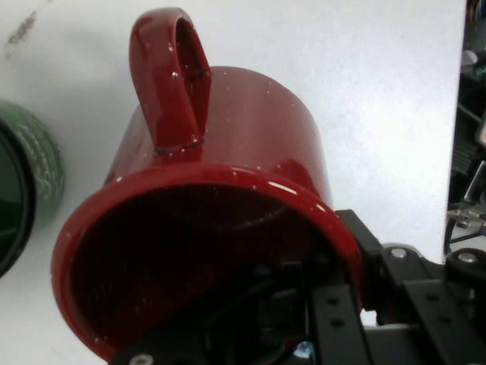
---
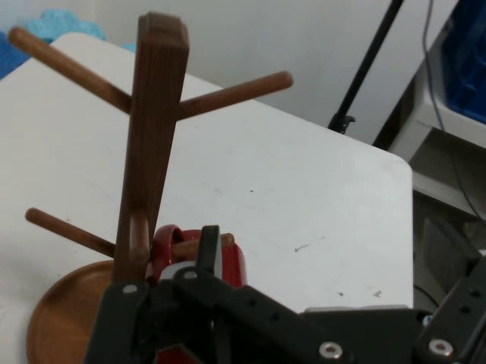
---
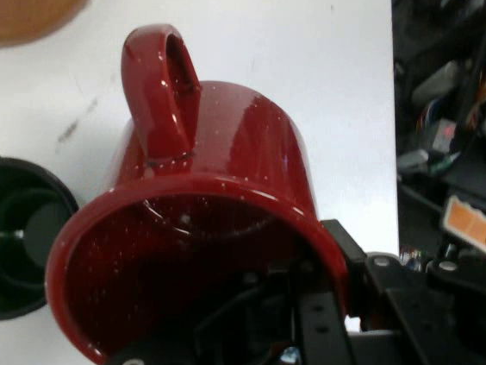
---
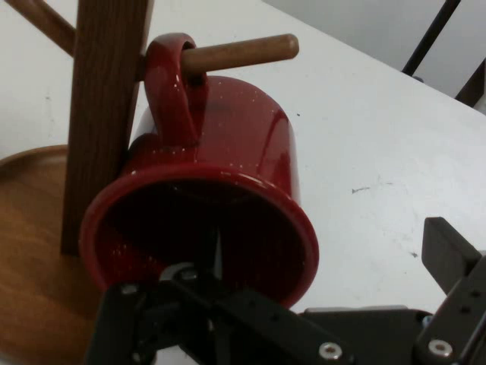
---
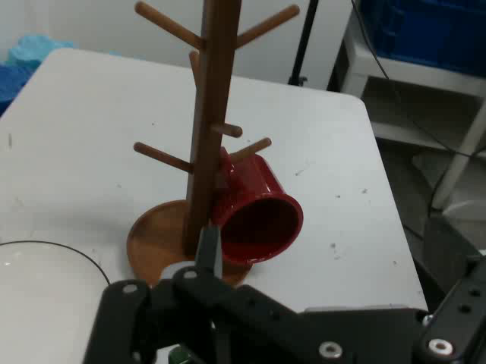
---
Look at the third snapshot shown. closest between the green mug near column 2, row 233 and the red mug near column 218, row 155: The red mug
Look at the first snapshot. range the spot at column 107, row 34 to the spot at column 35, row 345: 184 mm
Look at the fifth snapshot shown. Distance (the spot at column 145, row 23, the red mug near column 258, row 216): 835 mm
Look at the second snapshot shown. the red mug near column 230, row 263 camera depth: 363 mm
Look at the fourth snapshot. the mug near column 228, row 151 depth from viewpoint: 176 mm
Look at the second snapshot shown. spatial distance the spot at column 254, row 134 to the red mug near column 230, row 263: 341 mm
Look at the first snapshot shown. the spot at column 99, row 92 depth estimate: 299 mm
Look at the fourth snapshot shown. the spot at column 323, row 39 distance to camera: 579 mm
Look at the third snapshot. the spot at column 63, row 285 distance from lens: 157 mm
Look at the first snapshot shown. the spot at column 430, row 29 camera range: 303 mm
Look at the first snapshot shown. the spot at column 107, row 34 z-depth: 295 mm
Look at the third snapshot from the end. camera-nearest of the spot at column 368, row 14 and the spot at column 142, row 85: The spot at column 142, row 85
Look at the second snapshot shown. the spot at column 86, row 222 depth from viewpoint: 495 mm
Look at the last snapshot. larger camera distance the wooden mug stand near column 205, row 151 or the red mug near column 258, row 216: The red mug
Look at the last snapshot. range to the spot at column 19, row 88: 780 mm
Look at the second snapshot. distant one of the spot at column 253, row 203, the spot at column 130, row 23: The spot at column 130, row 23
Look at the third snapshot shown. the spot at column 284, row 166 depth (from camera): 167 mm
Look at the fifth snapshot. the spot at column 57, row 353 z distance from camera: 421 mm
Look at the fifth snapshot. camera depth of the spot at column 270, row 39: 1249 mm
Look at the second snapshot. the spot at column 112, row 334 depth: 110 mm
